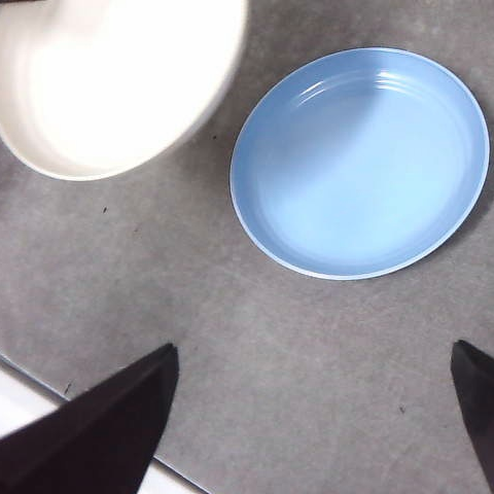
jaw tip to the blue plate located at (360, 160) distance: 0.273 m
jaw tips to the white plate located at (111, 77) forward along the tool axis: 0.270 m
finger alignment to the white plate located at (111, 77): left: 0.154 m, then up: 0.063 m
